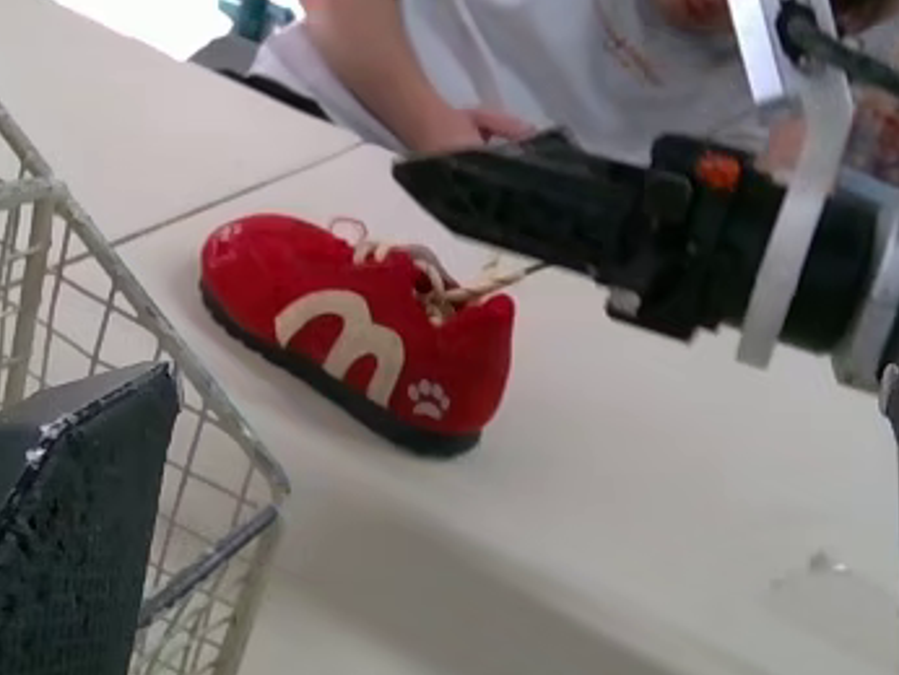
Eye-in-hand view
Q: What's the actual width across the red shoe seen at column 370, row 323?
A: 6.6 cm or so.
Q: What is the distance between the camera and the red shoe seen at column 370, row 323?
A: Close to 40.7 cm.
